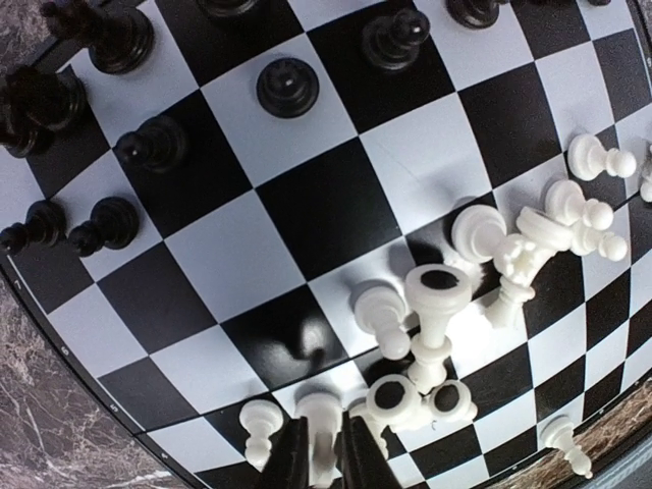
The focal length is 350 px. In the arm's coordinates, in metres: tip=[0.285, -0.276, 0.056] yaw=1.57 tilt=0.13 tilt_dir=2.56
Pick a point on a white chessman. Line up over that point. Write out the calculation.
White chessman: at (438, 289)
Going straight down, the gripper lands at: (320, 393)
Error right in the picture ≈ 0.031 m
Error up in the picture ≈ 0.040 m
Picture right, in the arm's axes = (cos(yaw), sin(yaw)) = (cos(1.57), sin(1.57)) = (0.001, 1.000)
Picture up, in the arm's axes = (-sin(yaw), cos(yaw)) = (-1.000, 0.001)
Move = error right × picture right + error up × picture up = 0.031 × (0.001, 1.000) + 0.040 × (-1.000, 0.001) = (-0.040, 0.031) m
New position = tip + move = (0.285, -0.276) + (-0.040, 0.031) = (0.245, -0.245) m
Distance to move = √((-0.040)² + 0.031²) = 0.051 m
Already lined up (within 0.02 m)? 0.051 ≥ 0.02, so no
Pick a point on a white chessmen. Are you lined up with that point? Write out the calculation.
White chessmen: at (557, 433)
Going straight down, the gripper lands at: (320, 393)
Error right in the picture ≈ 0.121 m
Error up in the picture ≈ -0.056 m
Picture right, in the arm's axes = (cos(yaw), sin(yaw)) = (cos(1.57), sin(1.57)) = (0.001, 1.000)
Picture up, in the arm's axes = (-sin(yaw), cos(yaw)) = (-1.000, 0.001)
Move = error right × picture right + error up × picture up = 0.121 × (0.001, 1.000) + (-0.056) × (-1.000, 0.001) = (0.056, 0.121) m
New position = tip + move = (0.285, -0.276) + (0.056, 0.121) = (0.341, -0.155) m
Distance to move = √(0.056² + 0.121²) = 0.133 m
Lined up (within 0.02 m)? 0.133 ≥ 0.02, so no
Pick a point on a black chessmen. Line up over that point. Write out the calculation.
Black chessmen: at (288, 84)
Going straight down, the gripper lands at: (320, 393)
Error right in the picture ≈ -0.006 m
Error up in the picture ≈ 0.090 m
Picture right, in the arm's axes = (cos(yaw), sin(yaw)) = (cos(1.57), sin(1.57)) = (0.001, 1.000)
Picture up, in the arm's axes = (-sin(yaw), cos(yaw)) = (-1.000, 0.001)
Move = error right × picture right + error up × picture up = -0.006 × (0.001, 1.000) + 0.090 × (-1.000, 0.001) = (-0.090, -0.006) m
New position = tip + move = (0.285, -0.276) + (-0.090, -0.006) = (0.195, -0.282) m
Distance to move = √((-0.090)² + (-0.006)²) = 0.090 m
Already lined up (within 0.02 m)? 0.090 ≥ 0.02, so no
